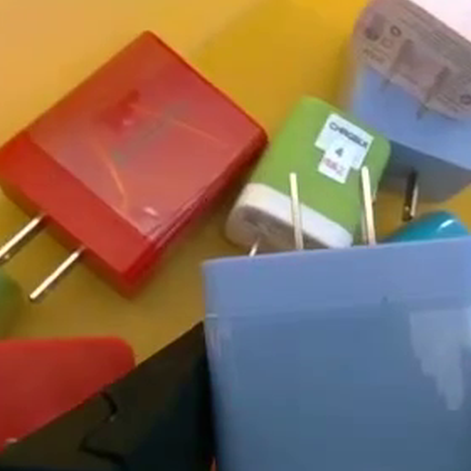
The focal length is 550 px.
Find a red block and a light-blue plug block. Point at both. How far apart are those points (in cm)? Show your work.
Red block: at (133, 153), depth: about 13.6 cm
Light-blue plug block: at (360, 466), depth: about 8.1 cm
Gap in the image plane: about 7.6 cm
Depth gap = 13.6 - 8.1 = 5.5 cm
Distance = sqrt(gap in the image plane^2 + depth gap^2) = sqrt(7.6^2 + 5.5^2) = 9.4 cm
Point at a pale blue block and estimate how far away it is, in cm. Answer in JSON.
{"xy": [436, 140], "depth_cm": 15.8}
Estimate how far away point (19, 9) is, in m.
0.168
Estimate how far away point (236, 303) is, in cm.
8.4
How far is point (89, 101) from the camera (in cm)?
13.7
